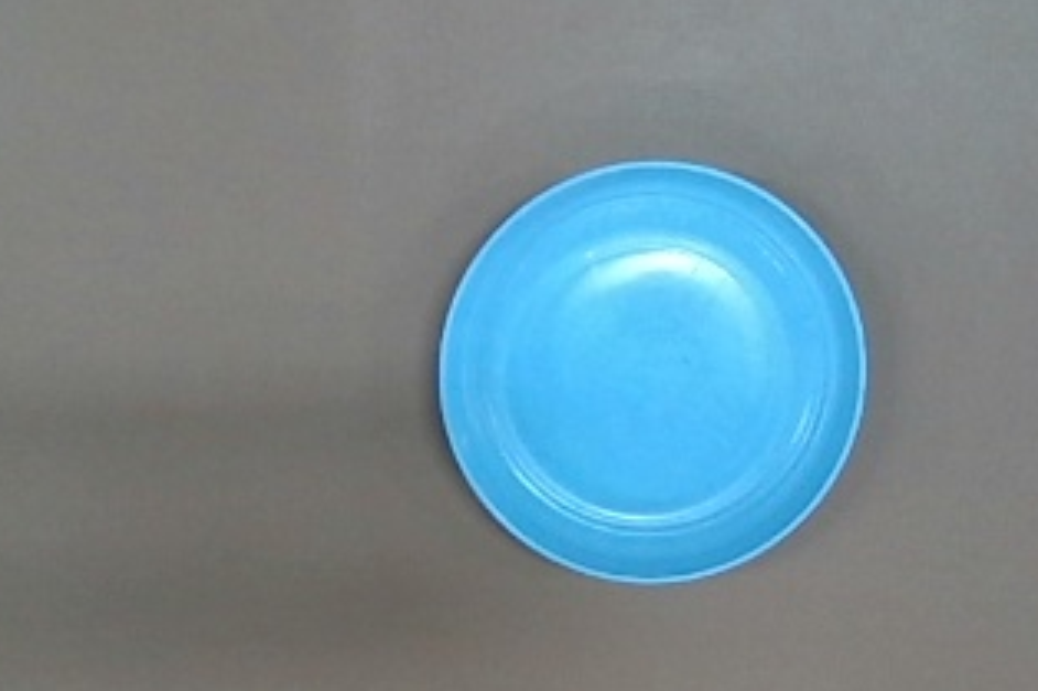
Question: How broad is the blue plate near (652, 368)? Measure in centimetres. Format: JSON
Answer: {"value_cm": 19.7}

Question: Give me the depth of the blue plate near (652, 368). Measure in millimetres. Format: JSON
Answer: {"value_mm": 615}

